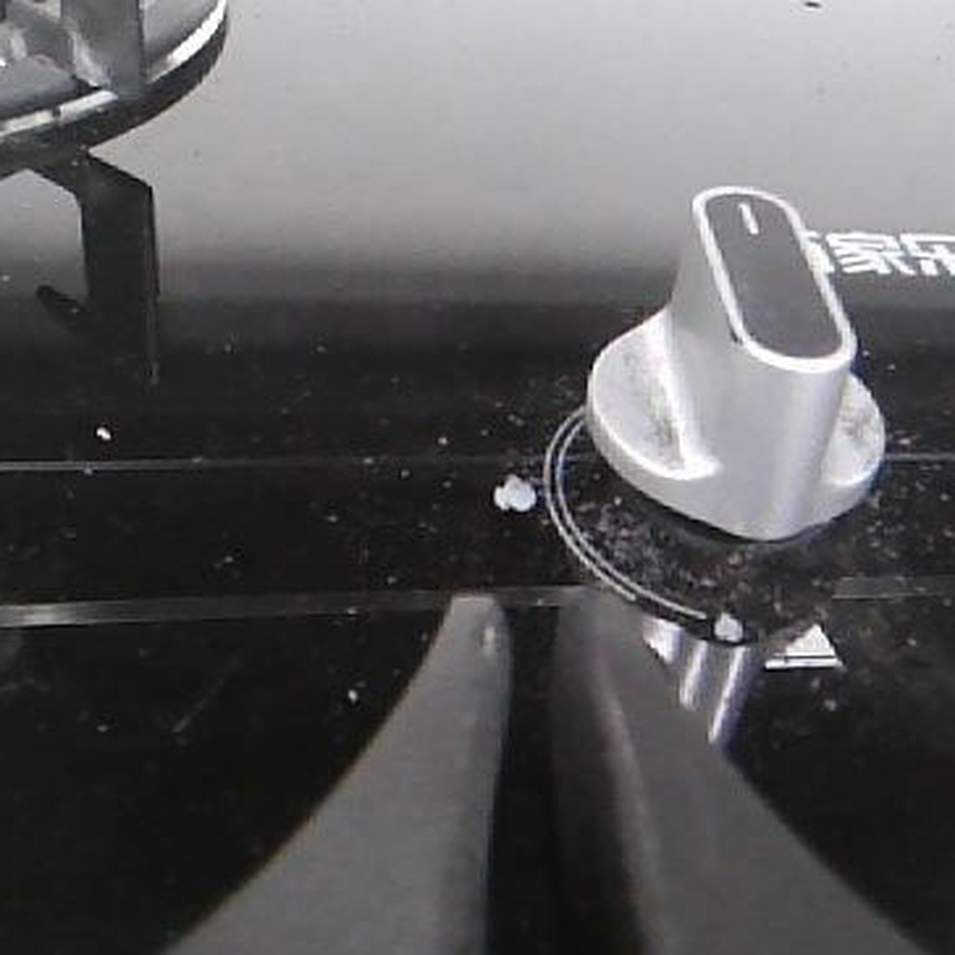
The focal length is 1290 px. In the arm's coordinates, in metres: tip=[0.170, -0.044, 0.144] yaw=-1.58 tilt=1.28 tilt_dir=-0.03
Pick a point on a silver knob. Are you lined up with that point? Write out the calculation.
Silver knob: pixel (733, 379)
Spot straight below the gripper: (496, 911)
Offset right in the picture ≈ 0.026 m
Offset up in the picture ≈ 0.055 m
Picture right, in the arm's axes = (cos(yaw), sin(yaw)) = (cos(-1.58), sin(-1.58)) = (-0.009, -1.000)
Picture up, in the arm's axes = (-sin(yaw), cos(yaw)) = (1.000, -0.009)
Move = offset right × picture right + offset up × picture up = 0.026 × (-0.009, -1.000) + 0.055 × (1.000, -0.009) = (0.055, -0.026) m
Target = tip + move = (0.170, -0.044) + (0.055, -0.026) = (0.225, -0.070) m
Length of the move = √(0.055² + (-0.026)²) = 0.061 m
Lined up (within 0.02 m)? 0.061 ≥ 0.02, so no
